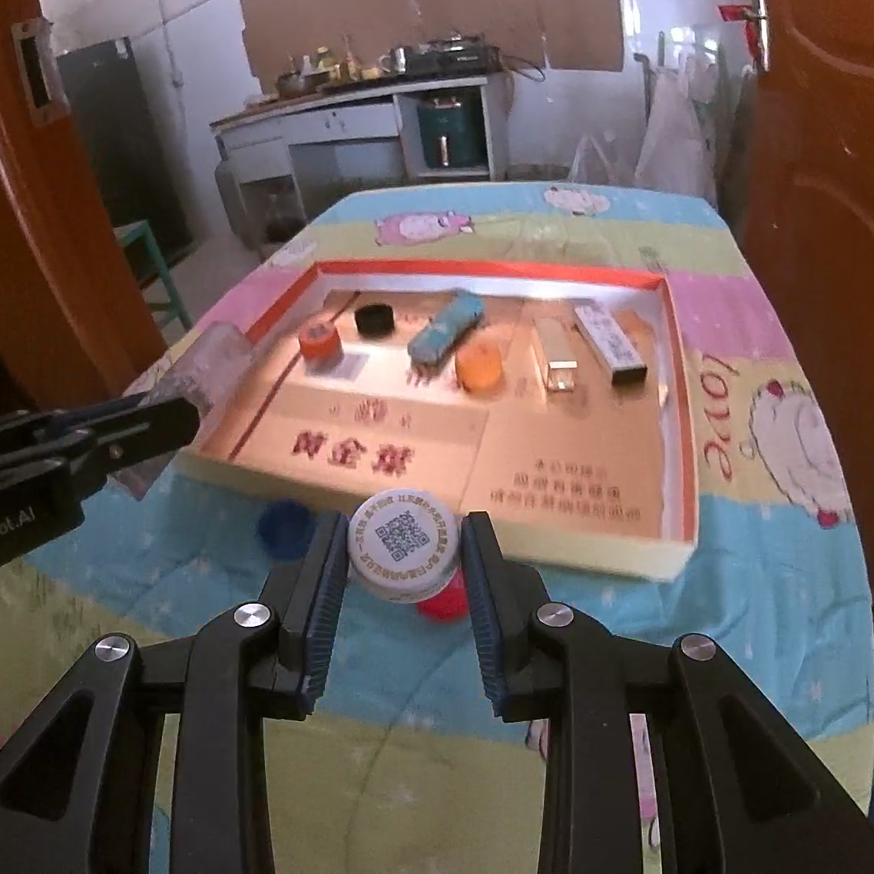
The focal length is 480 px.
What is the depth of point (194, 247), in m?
2.694
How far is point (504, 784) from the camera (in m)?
0.132
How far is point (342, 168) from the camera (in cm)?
199.0
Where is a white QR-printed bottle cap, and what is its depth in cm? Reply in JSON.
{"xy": [402, 535], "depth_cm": 11.8}
